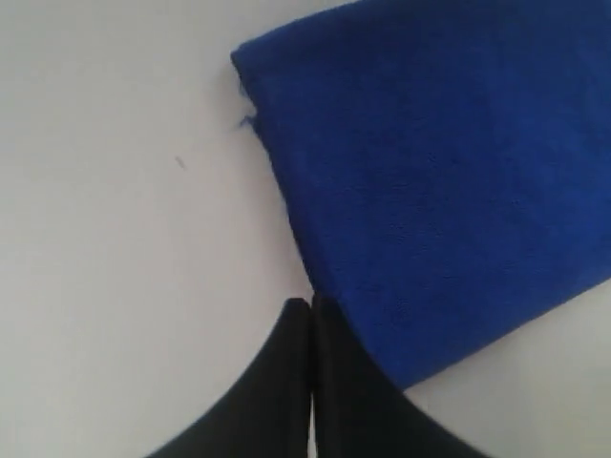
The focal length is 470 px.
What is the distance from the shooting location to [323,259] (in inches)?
9.12

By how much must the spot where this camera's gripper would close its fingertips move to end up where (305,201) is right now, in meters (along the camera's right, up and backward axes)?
(-0.001, 0.035, -0.109)

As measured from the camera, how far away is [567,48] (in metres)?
0.262

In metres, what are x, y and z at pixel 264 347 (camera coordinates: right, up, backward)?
(-0.007, -0.027, -0.091)

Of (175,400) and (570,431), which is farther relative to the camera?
(570,431)

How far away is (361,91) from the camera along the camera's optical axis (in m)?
0.235

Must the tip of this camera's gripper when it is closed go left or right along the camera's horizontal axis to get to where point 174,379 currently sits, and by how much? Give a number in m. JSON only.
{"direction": "left", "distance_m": 0.063}

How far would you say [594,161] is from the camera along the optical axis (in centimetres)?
26.6

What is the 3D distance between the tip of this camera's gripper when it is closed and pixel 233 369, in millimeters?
127

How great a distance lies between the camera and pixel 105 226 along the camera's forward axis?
0.717 ft

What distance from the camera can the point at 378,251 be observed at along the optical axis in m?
0.238

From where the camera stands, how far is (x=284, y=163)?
0.227m

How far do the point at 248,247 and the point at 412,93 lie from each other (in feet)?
0.377

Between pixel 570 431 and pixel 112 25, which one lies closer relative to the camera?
pixel 112 25

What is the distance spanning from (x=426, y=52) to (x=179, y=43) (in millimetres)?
124

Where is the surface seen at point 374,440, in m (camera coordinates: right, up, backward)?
(0.009, -0.031, -0.062)

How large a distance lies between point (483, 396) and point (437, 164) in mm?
133

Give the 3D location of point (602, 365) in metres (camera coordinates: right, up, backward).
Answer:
(0.179, -0.095, -0.283)

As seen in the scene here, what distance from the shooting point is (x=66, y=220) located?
21.5 centimetres

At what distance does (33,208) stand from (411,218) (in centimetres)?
17.9

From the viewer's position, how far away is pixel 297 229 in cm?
23.1

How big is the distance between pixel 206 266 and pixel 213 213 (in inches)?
1.03

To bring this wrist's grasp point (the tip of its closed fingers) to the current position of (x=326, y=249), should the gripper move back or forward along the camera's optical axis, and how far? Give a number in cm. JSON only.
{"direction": "forward", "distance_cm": 11.2}

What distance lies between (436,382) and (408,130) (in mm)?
137
